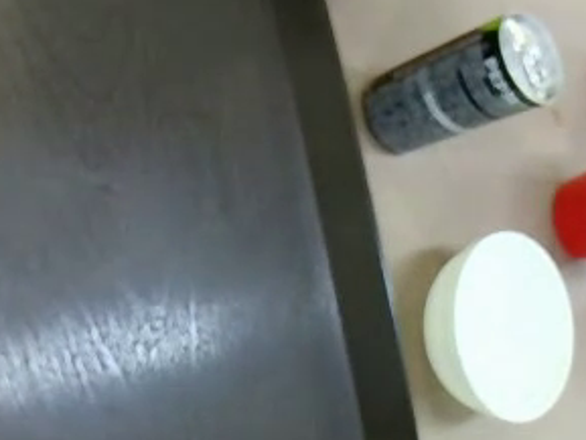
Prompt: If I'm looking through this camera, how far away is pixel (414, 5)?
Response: The depth is 482 millimeters.

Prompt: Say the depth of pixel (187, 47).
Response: I'd estimate 379 millimeters.

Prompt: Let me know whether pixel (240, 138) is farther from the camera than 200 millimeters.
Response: Yes

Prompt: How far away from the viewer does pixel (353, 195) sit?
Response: 394 millimeters from the camera.

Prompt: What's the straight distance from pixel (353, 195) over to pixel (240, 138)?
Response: Approximately 67 millimeters.

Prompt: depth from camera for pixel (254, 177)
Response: Around 387 millimeters.

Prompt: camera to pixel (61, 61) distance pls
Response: It's 337 millimeters away.

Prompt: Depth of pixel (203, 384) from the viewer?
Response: I'd say 349 millimeters.

